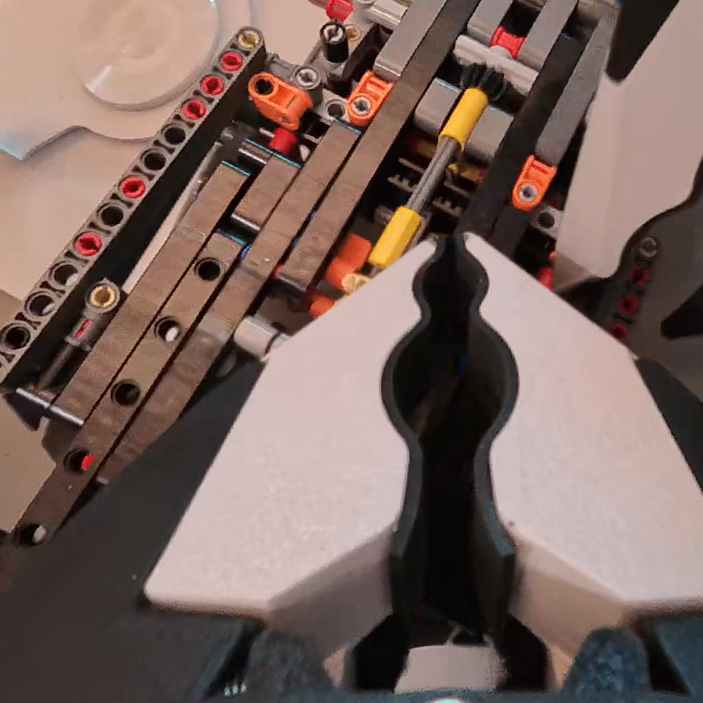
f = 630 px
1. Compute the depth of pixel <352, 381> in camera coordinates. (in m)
0.093
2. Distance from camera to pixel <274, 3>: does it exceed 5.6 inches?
yes
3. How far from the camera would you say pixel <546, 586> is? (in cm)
6.7
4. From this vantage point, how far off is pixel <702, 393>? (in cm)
18.0
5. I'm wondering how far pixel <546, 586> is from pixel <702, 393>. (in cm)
14.3
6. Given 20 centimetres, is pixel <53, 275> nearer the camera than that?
yes
